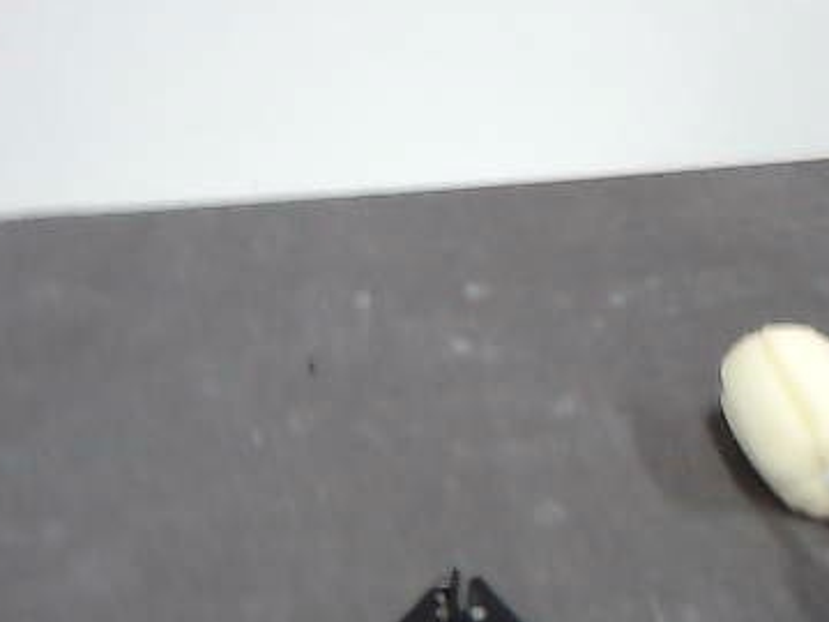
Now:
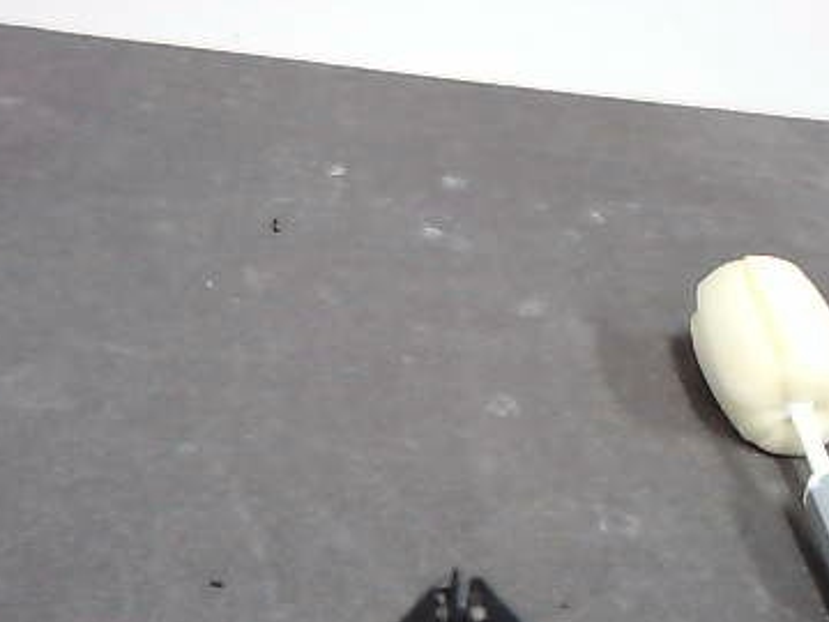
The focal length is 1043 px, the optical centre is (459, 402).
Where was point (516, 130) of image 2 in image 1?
[530, 227]
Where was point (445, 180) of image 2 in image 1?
[468, 291]
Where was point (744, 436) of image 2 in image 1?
[791, 507]
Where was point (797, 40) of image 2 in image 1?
[790, 90]
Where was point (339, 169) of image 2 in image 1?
[366, 299]
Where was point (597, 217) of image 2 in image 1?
[619, 302]
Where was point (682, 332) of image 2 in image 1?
[716, 409]
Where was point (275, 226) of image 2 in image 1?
[311, 368]
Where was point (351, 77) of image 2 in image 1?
[366, 203]
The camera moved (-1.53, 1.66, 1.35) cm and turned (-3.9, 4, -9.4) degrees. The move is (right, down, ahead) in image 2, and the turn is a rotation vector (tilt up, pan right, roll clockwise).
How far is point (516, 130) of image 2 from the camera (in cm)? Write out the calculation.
Same point in image 1: (530, 227)
Lens distortion: small
Without the rotation = (530, 227) rotated by (3.9, -4, 9.4) degrees = (492, 162)
Parallax in y = 162 − 130 = 32 px
Pixels from centre = 162 − 402 = -240 px
Depth = (focal length × move down − pixels from centre × move ahead) / parallax = (1043 × 1.66 − (-240) × 1.35) / 32 = (1731.38 − (-324)) / 32 = 2055.38 / 32 = 64.2 cm
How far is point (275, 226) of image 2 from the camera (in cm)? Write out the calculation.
Same point in image 1: (311, 368)
Lens distortion: small
Without the rotation = (311, 368) rotated by (3.9, -4, 9.4) degrees = (249, 266)
Parallax in y = 266 − 226 = 40 px
Pixels from centre = 266 − 402 = -136 px
Depth = (focal length × move down − pixels from centre × move ahead) / parallax = (1043 × 1.66 − (-136) × 1.35) / 40 = (1731.38 − (-183.6)) / 40 = 1914.98 / 40 = 47.9 cm
